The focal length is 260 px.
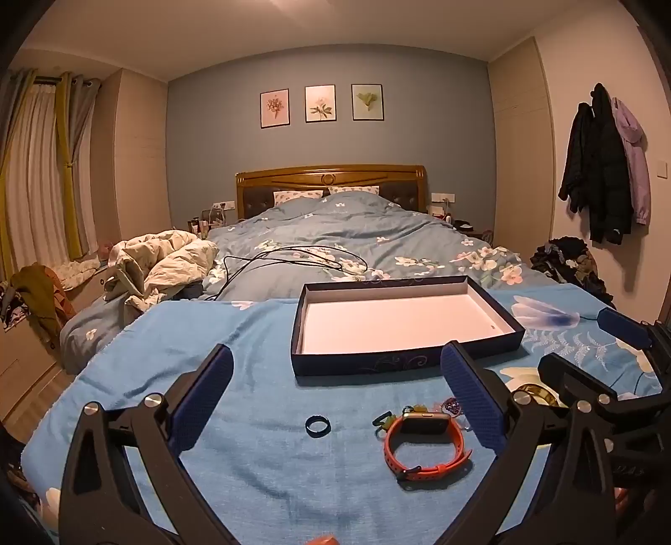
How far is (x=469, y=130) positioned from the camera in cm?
211.6

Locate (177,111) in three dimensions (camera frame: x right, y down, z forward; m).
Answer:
(-1.819, -1.823, 2.102)

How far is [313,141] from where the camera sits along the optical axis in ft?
7.374

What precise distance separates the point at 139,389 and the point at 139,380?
16mm

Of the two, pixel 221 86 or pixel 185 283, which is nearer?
pixel 185 283

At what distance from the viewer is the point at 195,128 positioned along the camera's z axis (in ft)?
7.170

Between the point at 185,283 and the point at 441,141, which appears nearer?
the point at 185,283

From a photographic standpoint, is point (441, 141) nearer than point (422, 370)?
No

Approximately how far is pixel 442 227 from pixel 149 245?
4.597 ft

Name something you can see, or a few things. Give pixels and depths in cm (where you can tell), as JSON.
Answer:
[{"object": "watch", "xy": [424, 439], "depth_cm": 18.2}, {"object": "box", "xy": [399, 325], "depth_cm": 36.3}, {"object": "coats", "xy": [599, 167]}]

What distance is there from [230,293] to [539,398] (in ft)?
2.166

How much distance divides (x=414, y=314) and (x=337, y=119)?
7.692 feet

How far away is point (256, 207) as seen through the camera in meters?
2.346

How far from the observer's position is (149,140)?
1.937 metres

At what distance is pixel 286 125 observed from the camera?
2.198 metres

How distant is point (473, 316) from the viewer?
14.41 inches

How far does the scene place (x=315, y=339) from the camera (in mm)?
339

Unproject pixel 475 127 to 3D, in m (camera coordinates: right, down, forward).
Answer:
(1.444, -1.497, 2.098)
